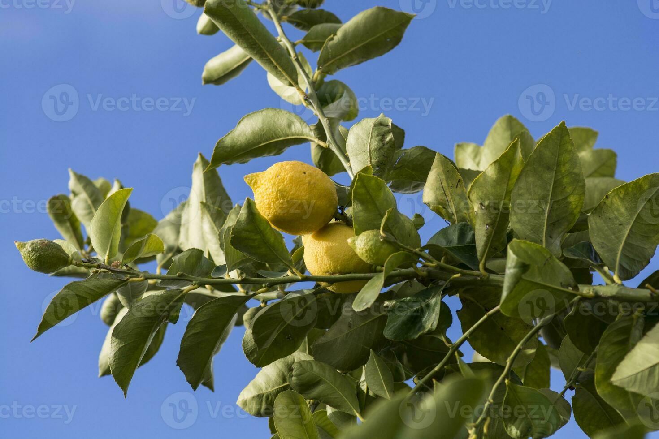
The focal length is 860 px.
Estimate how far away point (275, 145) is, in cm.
91.1
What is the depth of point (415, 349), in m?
0.811
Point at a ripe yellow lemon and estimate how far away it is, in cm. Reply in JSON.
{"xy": [294, 197], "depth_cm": 75.2}
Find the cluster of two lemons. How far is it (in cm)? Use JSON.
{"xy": [312, 219], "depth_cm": 76.1}
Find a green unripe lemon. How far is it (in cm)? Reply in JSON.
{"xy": [43, 255], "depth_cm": 71.9}
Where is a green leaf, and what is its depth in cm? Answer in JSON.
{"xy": [548, 192], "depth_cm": 68.8}
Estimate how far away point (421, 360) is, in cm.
80.8
